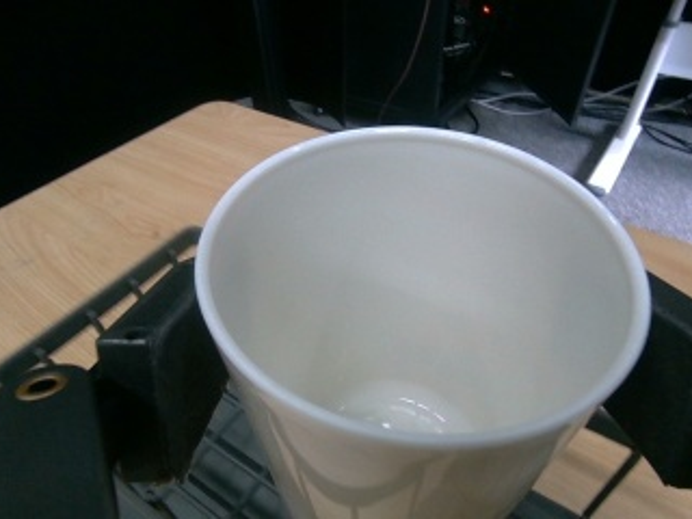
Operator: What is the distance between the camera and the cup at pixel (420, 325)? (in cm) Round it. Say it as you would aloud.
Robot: thirteen centimetres
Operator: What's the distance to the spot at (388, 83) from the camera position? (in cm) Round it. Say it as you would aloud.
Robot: one hundred forty-one centimetres
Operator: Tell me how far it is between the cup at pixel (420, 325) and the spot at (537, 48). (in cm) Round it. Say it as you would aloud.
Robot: one hundred seventy-eight centimetres
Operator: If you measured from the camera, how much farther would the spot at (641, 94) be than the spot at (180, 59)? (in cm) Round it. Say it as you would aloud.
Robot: twenty-seven centimetres
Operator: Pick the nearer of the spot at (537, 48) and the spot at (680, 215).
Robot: the spot at (680, 215)
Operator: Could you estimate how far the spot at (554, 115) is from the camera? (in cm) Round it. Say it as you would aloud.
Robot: one hundred seventy-five centimetres
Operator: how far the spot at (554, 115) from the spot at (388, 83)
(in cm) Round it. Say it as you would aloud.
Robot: seventy-four centimetres
